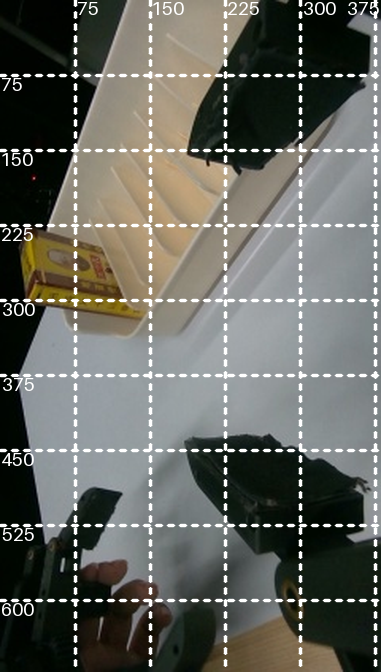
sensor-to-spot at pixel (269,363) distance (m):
0.232
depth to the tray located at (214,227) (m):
0.221
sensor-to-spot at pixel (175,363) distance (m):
0.309
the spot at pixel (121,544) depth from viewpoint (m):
0.352
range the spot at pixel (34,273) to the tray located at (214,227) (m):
0.125
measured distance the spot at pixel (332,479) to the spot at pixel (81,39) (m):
1.823
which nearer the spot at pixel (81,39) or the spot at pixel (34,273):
spot at pixel (34,273)
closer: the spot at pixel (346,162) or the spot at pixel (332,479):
spot at pixel (332,479)
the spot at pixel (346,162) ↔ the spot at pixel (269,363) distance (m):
0.130
